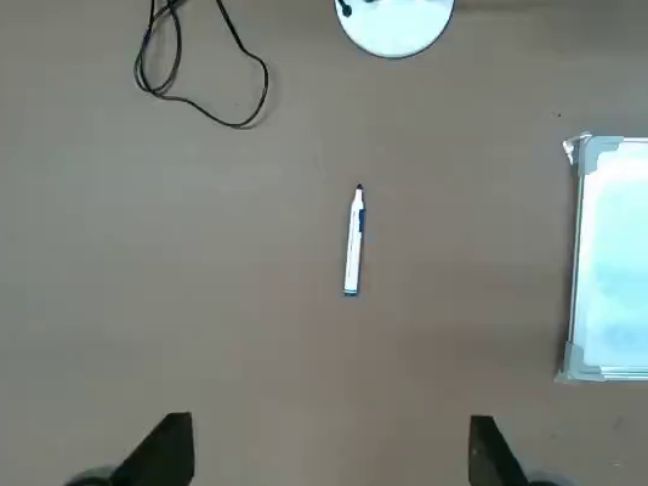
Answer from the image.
How close are the fingertips to the white marker at pixel x=358, y=207, distance-wise? A rough figure will do.
Answer:
about 44 centimetres
